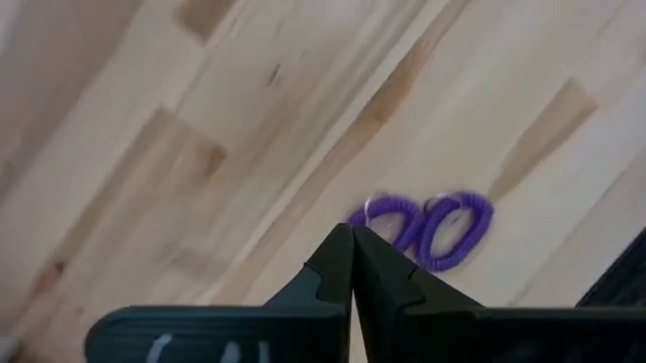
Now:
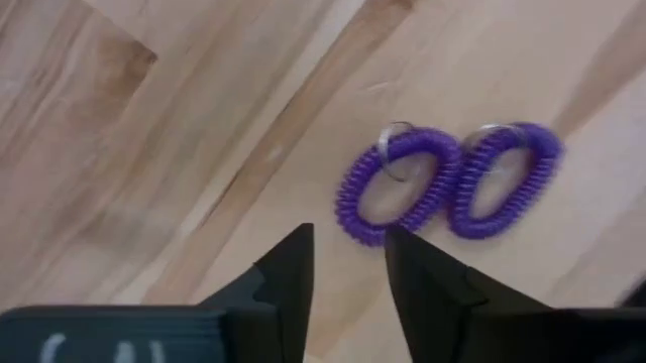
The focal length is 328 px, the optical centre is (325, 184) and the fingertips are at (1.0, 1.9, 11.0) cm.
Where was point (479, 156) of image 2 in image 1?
[435, 215]
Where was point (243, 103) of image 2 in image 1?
[281, 176]
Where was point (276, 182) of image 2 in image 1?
[298, 230]
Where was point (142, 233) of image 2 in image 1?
[210, 262]
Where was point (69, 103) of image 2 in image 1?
[172, 186]
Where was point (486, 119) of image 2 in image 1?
[438, 189]
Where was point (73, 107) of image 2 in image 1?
[174, 188]
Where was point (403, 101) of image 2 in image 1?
[381, 178]
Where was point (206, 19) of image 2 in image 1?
[259, 132]
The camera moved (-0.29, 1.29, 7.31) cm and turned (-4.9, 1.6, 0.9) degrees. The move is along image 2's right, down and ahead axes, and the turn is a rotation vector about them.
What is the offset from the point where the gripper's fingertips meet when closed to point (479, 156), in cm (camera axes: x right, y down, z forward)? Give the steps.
Same point in image 1: (435, 215)
Lens distortion: small
With the camera's turn undone = (435, 215) rotated by (4.9, -1.6, -0.9) degrees = (425, 185)
Parallax in x = 425 - 479 = -54 px
Pixels from centre = 425 - 325 = 100 px
Depth = (focal length * move right - pixels from centre * move ahead) / parallax = (328 * (-0.29) - 100 * 7.31) / (-54) = (-95.12 - 731) / (-54) = -826.12 / (-54) = 15.3 cm
Right of the camera = (x - centre x) * depth / focal length = (479 - 325) * 15.3 / 328 = 7.2 cm
Down from the camera = (y - centre y) * depth / focal length = (156 - 184) * 15.3 / 328 = -1.3 cm
From the fingertips = (right, down, depth) - fingertips = (7.2, -1.3, 15.3) - (1.0, 1.9, 11.0) = (6.2, -3.2, 4.3) cm
Is that point where the fingertips would close? no
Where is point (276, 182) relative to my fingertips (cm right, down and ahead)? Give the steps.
Same point in image 1: (298, 230)
Lens distortion: small
With the camera's turn undone = (298, 230) rotated by (4.9, -1.6, -0.9) degrees = (290, 202)
Parallax in y = 202 - 182 = 20 px
Pixels from centre = 202 - 184 = 18 px
Depth = (focal length * move down - pixels from centre * move ahead) / parallax = (328 * 1.29 - 18 * 7.31) / 20 = (423.12 - 131.58) / 20 = 291.54 / 20 = 14.6 cm
Right of the camera = (x - centre x) * depth / focal length = (276 - 325) * 14.6 / 328 = -2.2 cm
Down from the camera = (y - centre y) * depth / focal length = (182 - 184) * 14.6 / 328 = -0.1 cm
From the fingertips = (right, down, depth) - fingertips = (-2.2, -0.1, 14.6) - (1.0, 1.9, 11.0) = (-3.2, -2.0, 3.6) cm
Is that point where the fingertips would close? no
